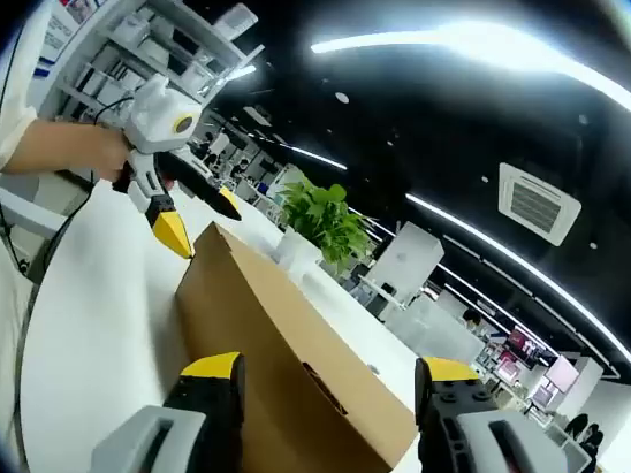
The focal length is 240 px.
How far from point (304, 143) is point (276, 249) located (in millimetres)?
4944

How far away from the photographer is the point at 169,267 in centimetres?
31.8

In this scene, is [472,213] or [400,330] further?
[472,213]

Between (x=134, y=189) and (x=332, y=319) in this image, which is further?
(x=332, y=319)

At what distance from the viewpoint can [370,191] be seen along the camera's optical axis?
17.645 feet

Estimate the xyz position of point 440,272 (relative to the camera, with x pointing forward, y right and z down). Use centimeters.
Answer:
(510.8, 292.9, 80.8)

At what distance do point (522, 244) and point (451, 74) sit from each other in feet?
8.453

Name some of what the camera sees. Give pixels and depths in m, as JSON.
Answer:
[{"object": "plant", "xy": [320, 222], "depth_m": 0.755}]

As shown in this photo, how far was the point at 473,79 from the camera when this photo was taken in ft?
4.502

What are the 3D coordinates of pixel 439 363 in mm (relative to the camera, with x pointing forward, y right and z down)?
(88, 56, 57)

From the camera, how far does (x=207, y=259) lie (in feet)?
0.792

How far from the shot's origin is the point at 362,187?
5.386 m

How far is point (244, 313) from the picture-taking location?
0.171 metres

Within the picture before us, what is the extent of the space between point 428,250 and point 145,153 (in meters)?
6.019

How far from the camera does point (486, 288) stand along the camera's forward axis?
4.352 metres

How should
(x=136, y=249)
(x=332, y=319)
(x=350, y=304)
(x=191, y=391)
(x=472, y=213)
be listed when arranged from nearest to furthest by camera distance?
(x=191, y=391) → (x=136, y=249) → (x=332, y=319) → (x=350, y=304) → (x=472, y=213)

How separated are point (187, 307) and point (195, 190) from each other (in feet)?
0.466

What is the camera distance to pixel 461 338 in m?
0.918
